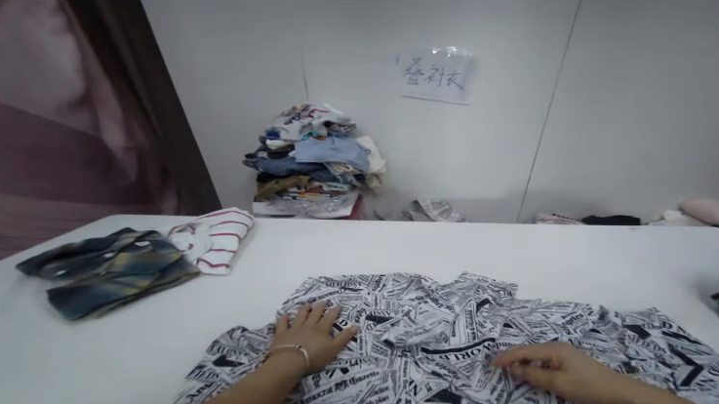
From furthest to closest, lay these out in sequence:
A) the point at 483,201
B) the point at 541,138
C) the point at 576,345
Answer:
the point at 483,201
the point at 541,138
the point at 576,345

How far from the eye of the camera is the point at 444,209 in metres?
1.51

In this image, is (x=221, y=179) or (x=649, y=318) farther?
(x=221, y=179)

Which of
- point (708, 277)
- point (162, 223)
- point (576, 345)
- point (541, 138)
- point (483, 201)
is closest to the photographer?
point (576, 345)

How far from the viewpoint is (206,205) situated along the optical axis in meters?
1.85

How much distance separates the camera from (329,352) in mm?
408

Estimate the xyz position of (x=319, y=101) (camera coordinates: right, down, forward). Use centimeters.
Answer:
(-14.1, -53.5, 143.7)

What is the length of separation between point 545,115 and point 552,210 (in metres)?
0.63

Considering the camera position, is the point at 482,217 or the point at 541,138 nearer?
the point at 541,138

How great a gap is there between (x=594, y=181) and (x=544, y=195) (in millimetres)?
275

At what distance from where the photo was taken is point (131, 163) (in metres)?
1.65

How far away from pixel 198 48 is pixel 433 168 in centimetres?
106.1

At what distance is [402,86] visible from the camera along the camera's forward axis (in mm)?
1342

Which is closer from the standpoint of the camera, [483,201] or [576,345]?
[576,345]

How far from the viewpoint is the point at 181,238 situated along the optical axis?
0.79 m

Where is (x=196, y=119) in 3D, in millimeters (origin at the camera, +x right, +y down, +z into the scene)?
(-665, -445, 1585)

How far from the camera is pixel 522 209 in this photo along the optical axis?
1497mm

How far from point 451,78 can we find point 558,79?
0.44 meters

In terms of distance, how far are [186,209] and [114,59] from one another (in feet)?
2.95

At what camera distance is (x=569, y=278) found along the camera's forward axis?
55.4 centimetres

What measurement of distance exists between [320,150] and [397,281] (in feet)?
2.59

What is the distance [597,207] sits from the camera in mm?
1471

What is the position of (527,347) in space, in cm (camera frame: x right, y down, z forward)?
(19.0, 21.9, 28.4)
